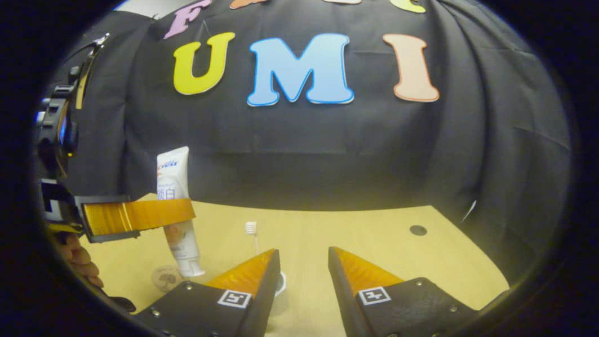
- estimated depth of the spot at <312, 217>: 51.6 centimetres
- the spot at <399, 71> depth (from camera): 45.4 centimetres
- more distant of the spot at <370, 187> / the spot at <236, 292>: the spot at <370, 187>
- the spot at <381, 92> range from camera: 49.1 centimetres
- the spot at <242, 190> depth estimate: 64.7 centimetres
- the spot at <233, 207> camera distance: 57.3 centimetres
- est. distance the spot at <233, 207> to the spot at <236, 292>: 53.8 centimetres
